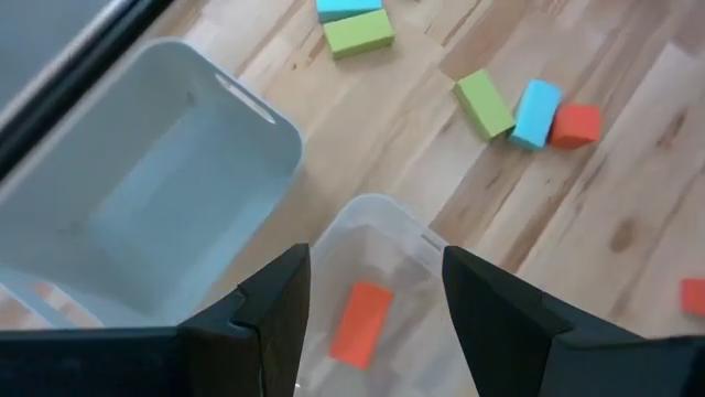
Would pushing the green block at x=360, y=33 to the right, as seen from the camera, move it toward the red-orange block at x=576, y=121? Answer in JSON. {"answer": "yes"}
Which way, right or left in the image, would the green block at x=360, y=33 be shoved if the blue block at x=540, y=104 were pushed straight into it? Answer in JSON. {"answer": "left"}
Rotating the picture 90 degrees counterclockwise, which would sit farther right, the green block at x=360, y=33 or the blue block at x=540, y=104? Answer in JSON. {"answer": "the blue block"}
